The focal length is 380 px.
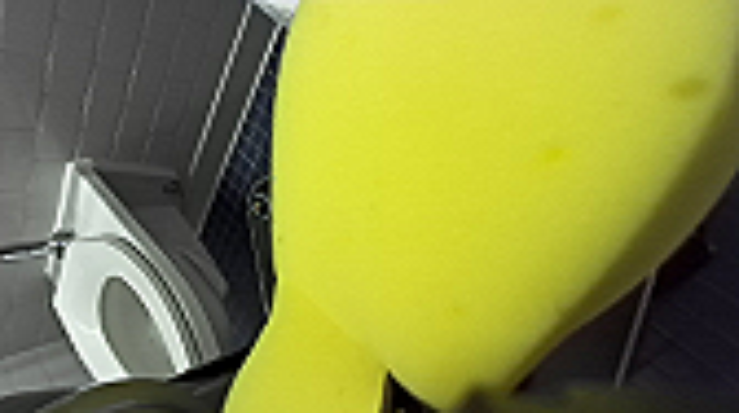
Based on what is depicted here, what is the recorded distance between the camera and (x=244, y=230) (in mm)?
1231

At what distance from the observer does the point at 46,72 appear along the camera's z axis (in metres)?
0.775

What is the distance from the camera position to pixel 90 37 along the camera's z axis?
791mm

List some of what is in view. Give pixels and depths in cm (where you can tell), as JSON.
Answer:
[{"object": "yellow sponge", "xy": [486, 191]}, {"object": "small white basin", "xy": [116, 292], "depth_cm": 89.2}]

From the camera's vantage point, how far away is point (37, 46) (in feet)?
2.430

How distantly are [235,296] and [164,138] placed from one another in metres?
0.554

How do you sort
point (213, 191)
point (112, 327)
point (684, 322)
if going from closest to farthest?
point (684, 322) → point (112, 327) → point (213, 191)

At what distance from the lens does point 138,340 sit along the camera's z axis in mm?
923

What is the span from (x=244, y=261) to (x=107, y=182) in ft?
1.484

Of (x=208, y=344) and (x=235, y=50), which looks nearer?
(x=208, y=344)

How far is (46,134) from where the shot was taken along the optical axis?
0.841 m

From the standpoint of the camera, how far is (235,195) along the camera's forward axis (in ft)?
4.067

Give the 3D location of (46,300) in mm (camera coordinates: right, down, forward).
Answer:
(-894, 261, 1089)

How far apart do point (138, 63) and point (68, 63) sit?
13.6 centimetres

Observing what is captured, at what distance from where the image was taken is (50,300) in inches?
43.20

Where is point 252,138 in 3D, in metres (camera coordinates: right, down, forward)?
(-0.324, -0.219, 1.173)

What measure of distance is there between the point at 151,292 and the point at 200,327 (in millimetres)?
121

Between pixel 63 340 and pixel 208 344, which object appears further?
pixel 63 340
